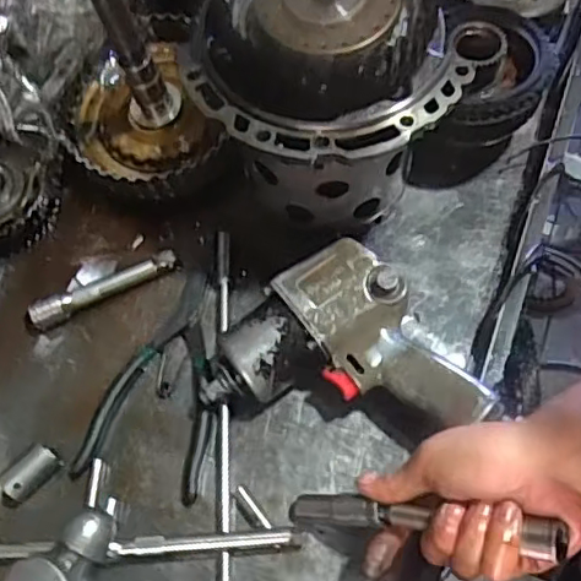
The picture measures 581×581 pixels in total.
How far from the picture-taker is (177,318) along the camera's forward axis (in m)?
0.581

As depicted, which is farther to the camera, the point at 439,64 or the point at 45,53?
the point at 45,53

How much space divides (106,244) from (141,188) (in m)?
0.234

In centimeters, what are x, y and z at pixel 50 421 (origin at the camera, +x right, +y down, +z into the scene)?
(-18.7, 10.2, 56.6)

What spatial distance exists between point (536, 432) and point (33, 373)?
0.389m

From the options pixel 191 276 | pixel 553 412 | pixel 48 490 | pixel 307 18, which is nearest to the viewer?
pixel 553 412

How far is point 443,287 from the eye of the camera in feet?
1.925

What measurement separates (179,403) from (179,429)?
0.021m

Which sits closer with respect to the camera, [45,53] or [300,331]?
[300,331]

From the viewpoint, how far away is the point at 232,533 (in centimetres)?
50.2

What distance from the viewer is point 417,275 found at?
59.3 cm

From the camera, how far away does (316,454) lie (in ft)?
1.767

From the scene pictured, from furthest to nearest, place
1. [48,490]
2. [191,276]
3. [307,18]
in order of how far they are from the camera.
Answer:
[191,276], [48,490], [307,18]

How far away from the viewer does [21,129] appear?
0.596 metres

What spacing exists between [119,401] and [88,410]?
25mm

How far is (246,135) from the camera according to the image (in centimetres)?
48.0

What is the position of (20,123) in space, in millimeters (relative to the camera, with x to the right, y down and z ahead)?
(-221, -137, 596)

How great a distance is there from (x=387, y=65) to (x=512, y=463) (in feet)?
0.867

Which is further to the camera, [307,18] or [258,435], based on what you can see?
[258,435]

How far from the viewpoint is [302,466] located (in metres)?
0.535

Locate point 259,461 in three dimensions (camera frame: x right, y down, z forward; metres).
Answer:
(-0.023, 0.128, 0.539)

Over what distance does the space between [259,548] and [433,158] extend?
36.5 cm

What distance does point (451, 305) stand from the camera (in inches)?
22.86
